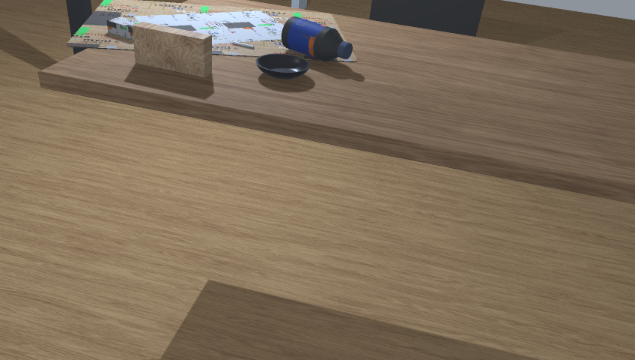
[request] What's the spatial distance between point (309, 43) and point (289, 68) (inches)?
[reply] 3 inches.
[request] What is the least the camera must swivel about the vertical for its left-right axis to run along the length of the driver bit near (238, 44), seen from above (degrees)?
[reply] 20 degrees.
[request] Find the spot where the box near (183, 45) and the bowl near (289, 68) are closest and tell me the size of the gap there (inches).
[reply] 3 inches.
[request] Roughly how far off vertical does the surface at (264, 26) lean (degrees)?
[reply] 90 degrees.
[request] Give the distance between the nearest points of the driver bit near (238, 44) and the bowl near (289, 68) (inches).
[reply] 4 inches.
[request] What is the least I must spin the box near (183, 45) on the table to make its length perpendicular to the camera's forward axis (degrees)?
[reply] 17 degrees.
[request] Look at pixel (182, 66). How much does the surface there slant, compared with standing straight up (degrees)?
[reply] 0 degrees.
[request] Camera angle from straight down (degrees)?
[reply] 59 degrees.
